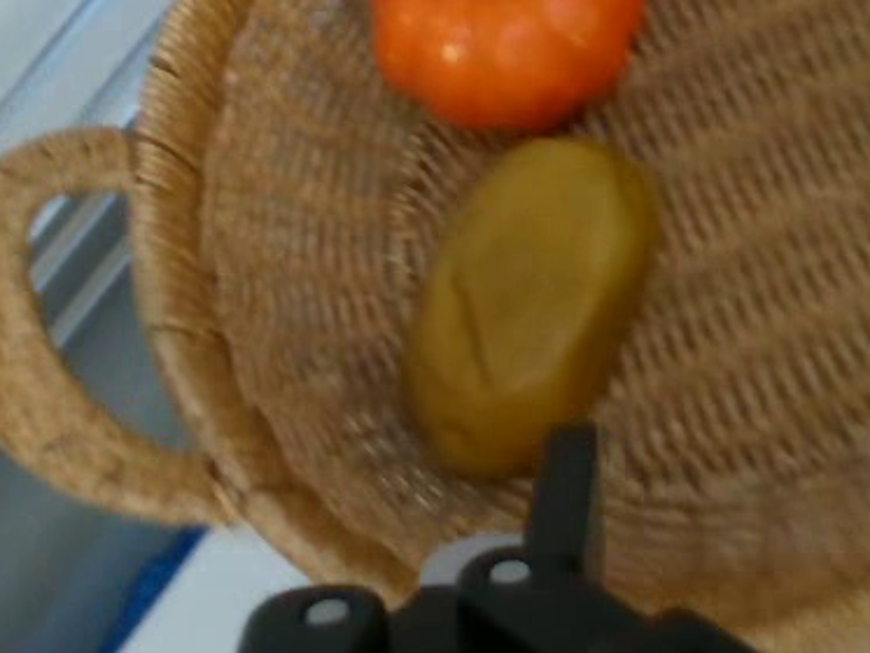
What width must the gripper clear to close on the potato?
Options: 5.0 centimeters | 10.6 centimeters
5.0 centimeters
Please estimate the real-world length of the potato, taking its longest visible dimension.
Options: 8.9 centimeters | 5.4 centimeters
8.9 centimeters
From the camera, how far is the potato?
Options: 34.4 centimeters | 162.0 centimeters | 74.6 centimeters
34.4 centimeters
